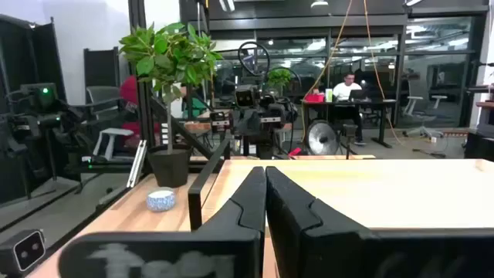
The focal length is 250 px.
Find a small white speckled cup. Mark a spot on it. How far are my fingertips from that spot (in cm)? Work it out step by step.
Where the fingertips would meet: at (270, 181), depth ~ 10.9 cm
Small white speckled cup: at (160, 201), depth ~ 53.3 cm
Forward = object depth - fingertip depth = 53.3 - 10.9 = 42.4 cm
Right of the fingertips ~ -19.3 cm
Down from the fingertips ~ 11.4 cm
Straight-line distance = sqrt(forward**2 + right**2 + down**2) = sqrt(42.4**2 + (-19.3)**2 + 11.4**2) = 48.0 cm
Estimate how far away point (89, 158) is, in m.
0.80
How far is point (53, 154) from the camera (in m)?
2.72
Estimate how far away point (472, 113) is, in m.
4.49
